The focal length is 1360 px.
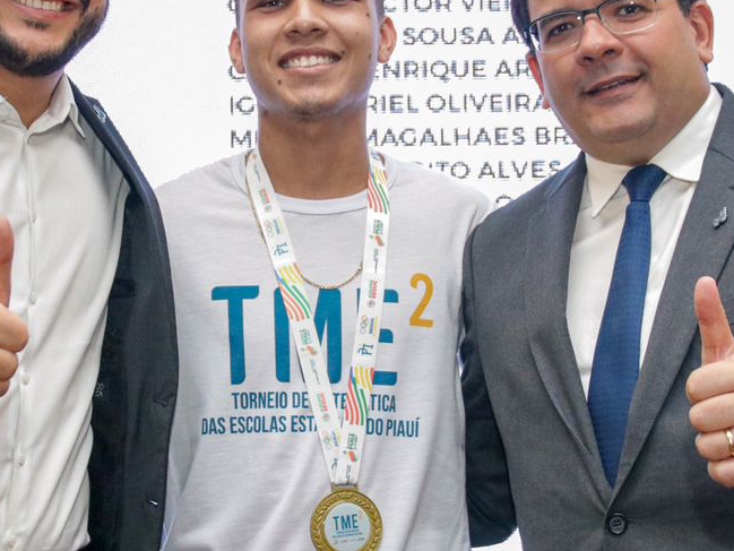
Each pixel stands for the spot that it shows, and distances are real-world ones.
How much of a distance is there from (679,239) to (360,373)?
22.9 inches

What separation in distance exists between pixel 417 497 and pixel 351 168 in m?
0.60

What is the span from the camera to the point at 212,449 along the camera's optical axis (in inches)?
88.1

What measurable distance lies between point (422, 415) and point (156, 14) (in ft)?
5.17

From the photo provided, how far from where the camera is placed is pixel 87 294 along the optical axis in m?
2.05

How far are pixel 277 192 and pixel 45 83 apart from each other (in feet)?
1.62

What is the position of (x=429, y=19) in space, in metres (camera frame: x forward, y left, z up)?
(3.42, -0.15, 0.64)

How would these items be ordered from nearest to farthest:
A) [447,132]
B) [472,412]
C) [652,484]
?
[652,484] → [472,412] → [447,132]

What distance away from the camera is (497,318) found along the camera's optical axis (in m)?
2.10

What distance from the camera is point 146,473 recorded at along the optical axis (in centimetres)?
203

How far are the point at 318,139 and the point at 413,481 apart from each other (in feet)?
1.99

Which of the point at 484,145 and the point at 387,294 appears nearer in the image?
the point at 387,294

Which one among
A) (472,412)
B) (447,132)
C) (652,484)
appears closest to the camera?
(652,484)

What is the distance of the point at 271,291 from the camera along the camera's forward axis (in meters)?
2.30

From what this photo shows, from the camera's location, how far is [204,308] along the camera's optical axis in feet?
7.51

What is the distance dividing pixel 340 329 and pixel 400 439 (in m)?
0.21

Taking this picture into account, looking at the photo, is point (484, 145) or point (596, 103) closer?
point (596, 103)

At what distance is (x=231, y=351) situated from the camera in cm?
226

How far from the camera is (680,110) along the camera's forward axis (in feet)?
6.90

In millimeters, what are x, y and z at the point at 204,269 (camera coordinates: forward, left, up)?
(2313, 278, 10)

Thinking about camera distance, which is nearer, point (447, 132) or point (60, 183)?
point (60, 183)

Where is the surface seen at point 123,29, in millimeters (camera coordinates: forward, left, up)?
(3389, 611, 616)

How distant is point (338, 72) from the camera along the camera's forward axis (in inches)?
91.0
